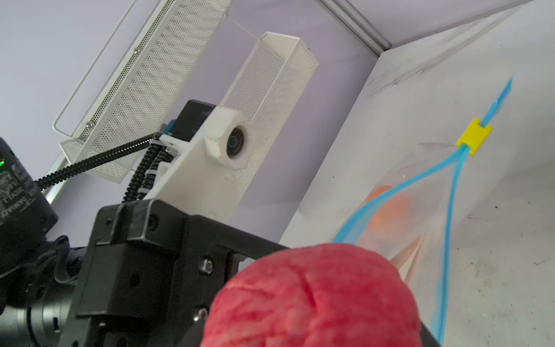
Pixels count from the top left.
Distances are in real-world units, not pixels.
Query: Straight-line distance, the spot at pixel x=406, y=307 to the spot at pixel x=98, y=63?
Result: 61.7 cm
Query: Pick the nearer of the spot at pixel x=548, y=249 and the spot at pixel x=98, y=63.
Result: the spot at pixel x=548, y=249
Query: Please estimate how far the spot at pixel x=548, y=249 lies from the spot at pixel x=254, y=278.
Result: 26.0 cm
Query: Guess how far the spot at pixel x=320, y=336 is from the lens.
Result: 6.7 cm
Query: distance between the spot at pixel x=320, y=336 and the spot at pixel x=47, y=322?
Result: 16.8 cm
Query: Can you tell if the spot at pixel x=406, y=307 is closer to the camera than the spot at pixel x=457, y=48? Reply YES or NO.
Result: YES
Query: Camera-to-spot at pixel x=47, y=322 range?
Result: 17.3 cm
